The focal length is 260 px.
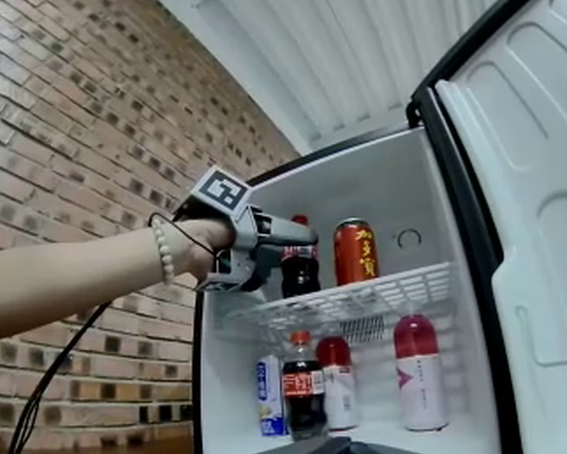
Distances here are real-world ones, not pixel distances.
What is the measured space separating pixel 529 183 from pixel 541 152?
1.14 inches

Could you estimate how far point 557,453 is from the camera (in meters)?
0.057

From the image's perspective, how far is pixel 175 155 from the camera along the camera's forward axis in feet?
3.407

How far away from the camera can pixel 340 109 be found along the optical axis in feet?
6.844

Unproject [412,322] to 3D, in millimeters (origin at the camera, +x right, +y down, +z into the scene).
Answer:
(179, 129, 324)

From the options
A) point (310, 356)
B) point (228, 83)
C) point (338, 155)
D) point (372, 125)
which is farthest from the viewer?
point (372, 125)

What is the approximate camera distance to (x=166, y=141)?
3.355ft

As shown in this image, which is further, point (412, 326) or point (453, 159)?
point (412, 326)

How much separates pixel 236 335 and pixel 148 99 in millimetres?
970

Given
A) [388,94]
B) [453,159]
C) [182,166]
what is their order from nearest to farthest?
[453,159] → [182,166] → [388,94]

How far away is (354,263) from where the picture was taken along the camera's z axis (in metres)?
0.370

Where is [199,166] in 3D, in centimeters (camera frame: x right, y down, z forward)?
(-33.3, -24.6, 112.6)

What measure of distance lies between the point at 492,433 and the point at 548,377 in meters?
0.120

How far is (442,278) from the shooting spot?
307mm

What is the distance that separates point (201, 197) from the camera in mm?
353

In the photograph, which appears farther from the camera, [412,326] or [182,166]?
[182,166]

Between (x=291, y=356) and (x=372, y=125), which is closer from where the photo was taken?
(x=291, y=356)

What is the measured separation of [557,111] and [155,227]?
1.368 ft

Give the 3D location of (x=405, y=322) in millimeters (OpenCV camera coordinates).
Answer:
(171, 131, 331)

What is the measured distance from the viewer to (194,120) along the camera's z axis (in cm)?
117.5

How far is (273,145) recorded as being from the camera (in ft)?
5.480

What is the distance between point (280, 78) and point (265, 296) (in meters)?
1.815

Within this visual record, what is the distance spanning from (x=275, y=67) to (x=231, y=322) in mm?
1877
